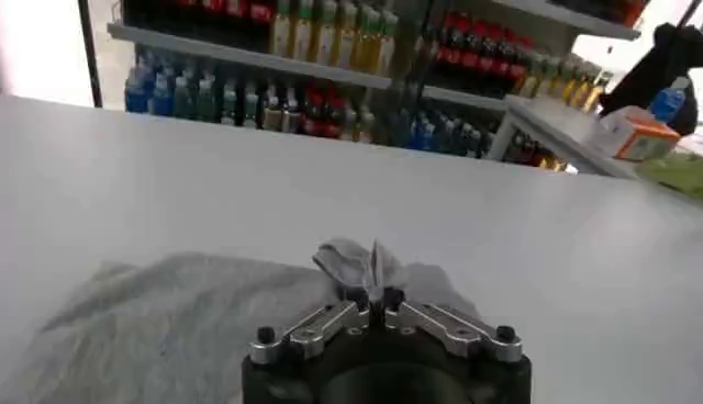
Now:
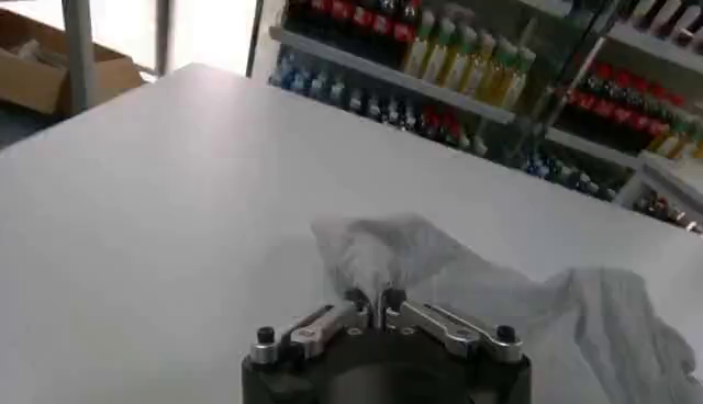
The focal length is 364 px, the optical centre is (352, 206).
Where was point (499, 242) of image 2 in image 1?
[344, 232]
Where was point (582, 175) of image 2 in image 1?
[465, 125]
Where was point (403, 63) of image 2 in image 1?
[270, 45]
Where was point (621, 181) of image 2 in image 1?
[497, 123]
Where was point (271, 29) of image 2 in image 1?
[110, 26]
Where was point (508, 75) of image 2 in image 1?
[376, 41]
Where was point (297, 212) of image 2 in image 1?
[95, 263]
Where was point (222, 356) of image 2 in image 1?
out of view
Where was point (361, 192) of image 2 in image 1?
[186, 215]
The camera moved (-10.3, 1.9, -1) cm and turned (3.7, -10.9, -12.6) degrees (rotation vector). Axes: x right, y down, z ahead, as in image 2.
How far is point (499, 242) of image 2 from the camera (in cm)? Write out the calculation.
In image 1: (344, 232)
Lens distortion: small
Corrected for the turn = (344, 232) rotated by (-3.7, 10.9, 12.6) degrees = (405, 261)
Disparity in x = 405 - 499 = -94 px
Pixels from centre = 405 - 352 = 53 px
Depth = (focal length · move right - pixels from centre · move ahead) / disparity = (364 · (-10.3) - 53 · (-1)) / (-94) = (-3749.2 - (-53)) / (-94) = -3696.2 / (-94) = 39.3 cm
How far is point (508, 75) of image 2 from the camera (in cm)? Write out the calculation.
In image 1: (376, 41)
Lens distortion: small
Corrected for the turn = (376, 41) rotated by (-3.7, 10.9, 12.6) degrees = (479, 79)
Disparity in x = 479 - 508 = -29 px
Pixels from centre = 479 - 352 = 127 px
Depth = (focal length · move right - pixels from centre · move ahead) / disparity = (364 · (-10.3) - 127 · (-1)) / (-29) = (-3749.2 - (-127)) / (-29) = -3622.2 / (-29) = 124.9 cm
